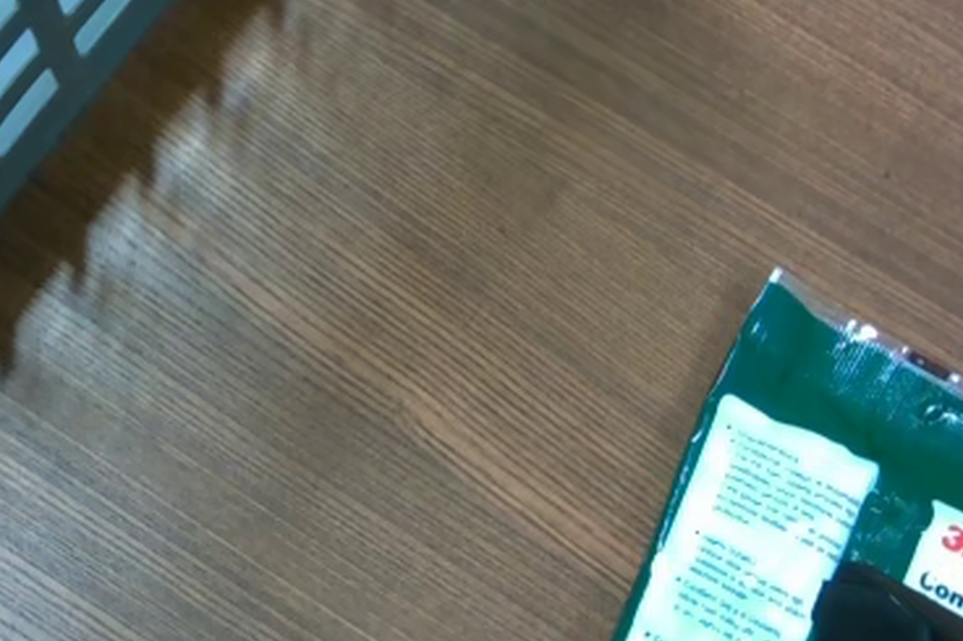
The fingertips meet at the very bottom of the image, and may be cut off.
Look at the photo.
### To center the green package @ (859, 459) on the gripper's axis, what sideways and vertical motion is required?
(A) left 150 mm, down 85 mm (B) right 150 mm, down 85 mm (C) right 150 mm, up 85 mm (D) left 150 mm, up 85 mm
B

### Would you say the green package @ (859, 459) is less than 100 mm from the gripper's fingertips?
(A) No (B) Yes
A

